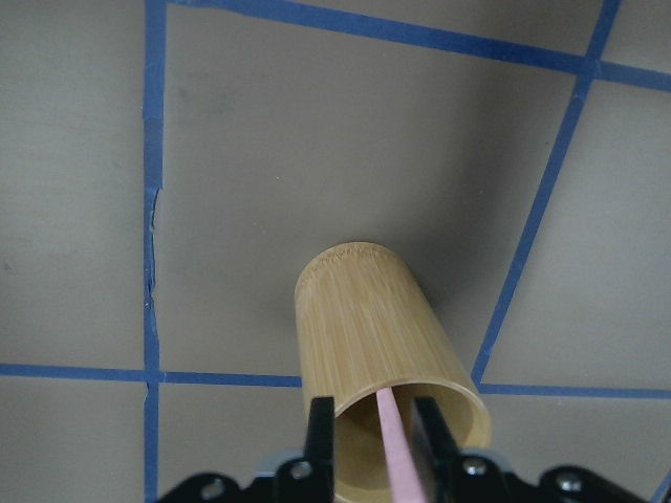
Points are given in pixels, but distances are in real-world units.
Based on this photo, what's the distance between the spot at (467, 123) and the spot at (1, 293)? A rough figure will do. approximately 297 millimetres
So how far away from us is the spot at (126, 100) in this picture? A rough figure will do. approximately 254 millimetres
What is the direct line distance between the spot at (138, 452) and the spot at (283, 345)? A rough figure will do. approximately 144 millimetres
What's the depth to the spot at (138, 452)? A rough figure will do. approximately 367 millimetres
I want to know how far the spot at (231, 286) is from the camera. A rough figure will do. approximately 312 millimetres
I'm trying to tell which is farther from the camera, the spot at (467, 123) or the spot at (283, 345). the spot at (283, 345)
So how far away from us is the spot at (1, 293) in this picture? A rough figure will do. approximately 294 millimetres
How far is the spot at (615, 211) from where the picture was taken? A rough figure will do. approximately 323 millimetres
